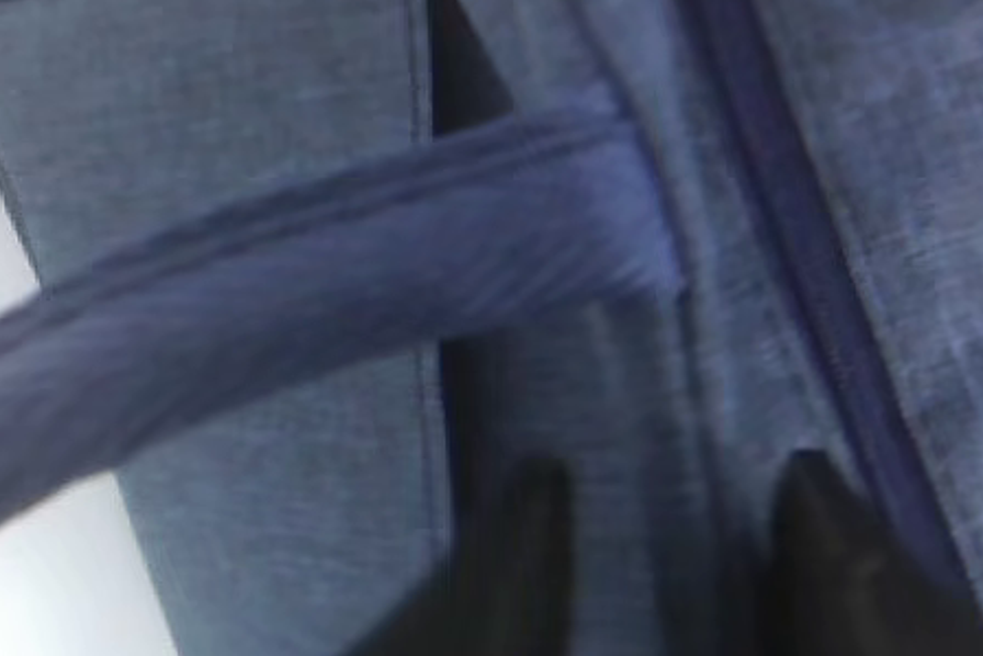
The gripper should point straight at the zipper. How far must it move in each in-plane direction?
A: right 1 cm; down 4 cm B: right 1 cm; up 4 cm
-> B
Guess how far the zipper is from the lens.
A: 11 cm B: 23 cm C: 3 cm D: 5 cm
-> A
